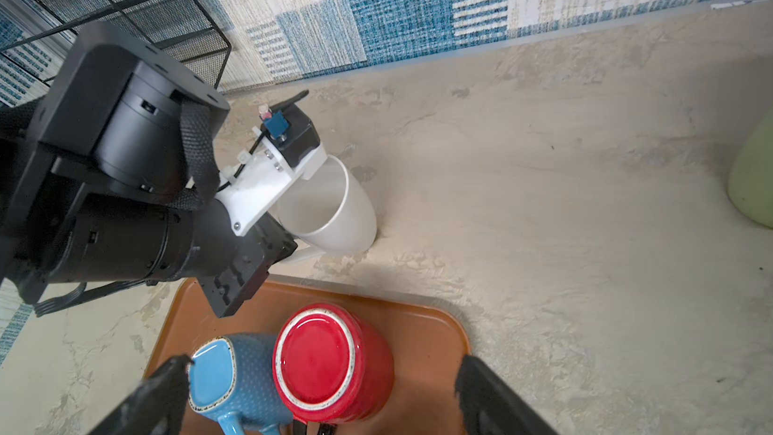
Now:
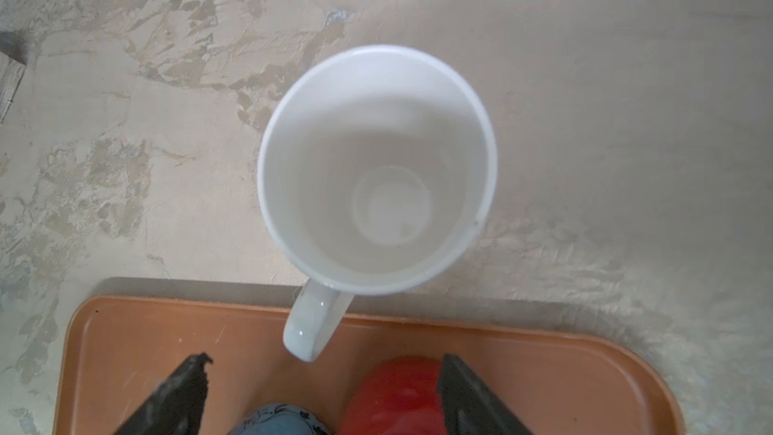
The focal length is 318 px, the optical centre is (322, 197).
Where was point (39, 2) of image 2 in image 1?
hidden
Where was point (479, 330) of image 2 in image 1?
[388, 306]
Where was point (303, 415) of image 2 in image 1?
hidden
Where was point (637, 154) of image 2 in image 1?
[479, 226]
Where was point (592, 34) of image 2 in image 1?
[467, 168]
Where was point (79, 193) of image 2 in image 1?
hidden
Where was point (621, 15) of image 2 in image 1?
[481, 161]
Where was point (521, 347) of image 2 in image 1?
[408, 317]
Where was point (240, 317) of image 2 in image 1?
[270, 291]
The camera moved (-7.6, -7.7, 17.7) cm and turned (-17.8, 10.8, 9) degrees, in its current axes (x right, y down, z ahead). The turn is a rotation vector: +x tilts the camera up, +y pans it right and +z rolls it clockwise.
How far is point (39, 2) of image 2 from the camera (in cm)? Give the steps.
In image 1: hidden, so can't triangulate
Depth by eye ≈ 35.2 cm
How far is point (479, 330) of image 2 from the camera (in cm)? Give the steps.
In image 1: (388, 306)
Lens distortion: small, but non-square pixels can throw off triangulation
Depth by eye ≈ 17.6 cm
